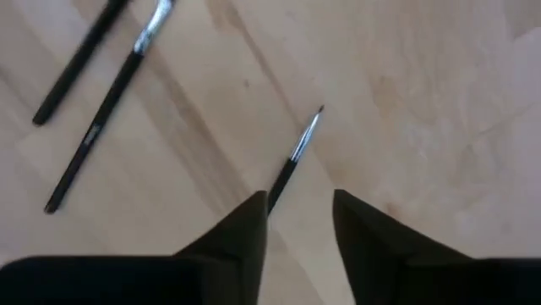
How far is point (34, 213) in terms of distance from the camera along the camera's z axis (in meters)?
0.151

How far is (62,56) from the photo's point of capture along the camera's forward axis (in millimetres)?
132

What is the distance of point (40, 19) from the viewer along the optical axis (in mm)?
127

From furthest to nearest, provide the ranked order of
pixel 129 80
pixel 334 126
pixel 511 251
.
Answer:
1. pixel 511 251
2. pixel 334 126
3. pixel 129 80

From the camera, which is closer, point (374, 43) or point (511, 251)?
point (374, 43)

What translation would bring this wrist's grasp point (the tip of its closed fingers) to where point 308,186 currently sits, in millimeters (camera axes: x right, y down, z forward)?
(12, 2, 60)

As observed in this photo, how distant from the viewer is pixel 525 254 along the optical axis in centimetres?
20.9

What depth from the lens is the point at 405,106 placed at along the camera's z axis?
0.163 m

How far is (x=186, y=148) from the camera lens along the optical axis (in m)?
0.153

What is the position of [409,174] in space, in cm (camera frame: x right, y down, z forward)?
(9.0, 1.3, 17.6)

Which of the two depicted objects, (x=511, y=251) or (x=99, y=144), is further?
(x=511, y=251)

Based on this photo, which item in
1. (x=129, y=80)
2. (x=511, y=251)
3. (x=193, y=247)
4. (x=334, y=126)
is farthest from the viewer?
(x=511, y=251)

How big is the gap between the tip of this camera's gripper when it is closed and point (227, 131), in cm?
6.4

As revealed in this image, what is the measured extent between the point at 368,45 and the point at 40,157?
0.613ft

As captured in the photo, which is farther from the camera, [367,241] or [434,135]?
[434,135]

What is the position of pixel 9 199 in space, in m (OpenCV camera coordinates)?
(-0.142, 0.025, 0.147)

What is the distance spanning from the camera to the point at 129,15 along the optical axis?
0.431 feet

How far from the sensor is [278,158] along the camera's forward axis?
6.35 inches

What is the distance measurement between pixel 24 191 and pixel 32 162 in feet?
0.059

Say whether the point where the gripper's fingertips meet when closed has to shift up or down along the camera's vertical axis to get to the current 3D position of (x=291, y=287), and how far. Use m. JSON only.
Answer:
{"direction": "down", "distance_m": 0.073}

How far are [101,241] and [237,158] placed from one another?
0.095m

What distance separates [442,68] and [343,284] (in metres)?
0.155

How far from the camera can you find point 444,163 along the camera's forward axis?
0.582 feet

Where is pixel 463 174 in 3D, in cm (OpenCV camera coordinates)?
(12.9, 1.4, 18.2)

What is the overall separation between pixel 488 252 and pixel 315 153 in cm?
16.1

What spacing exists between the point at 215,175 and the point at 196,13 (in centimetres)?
8.6

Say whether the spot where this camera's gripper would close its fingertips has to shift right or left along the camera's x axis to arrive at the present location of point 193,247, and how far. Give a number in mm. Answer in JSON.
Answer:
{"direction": "left", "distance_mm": 28}
